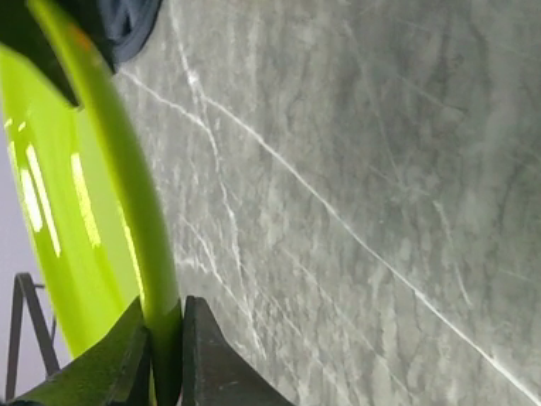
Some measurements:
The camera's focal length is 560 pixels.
Guess how far the spot at pixel <101, 265> is from the lens.
210 mm.
I'm trying to tell which is farther from the camera, the spot at pixel <116, 232> or the spot at pixel <400, 245>.
The spot at pixel <400, 245>.
Depth to the spot at pixel <469, 320>, please.
231 mm.
Estimate depth: the spot at pixel <173, 21>.
456 mm.
Need to know the nearer one: the spot at pixel <14, 14> or the spot at pixel <523, 372>.
The spot at pixel <14, 14>.
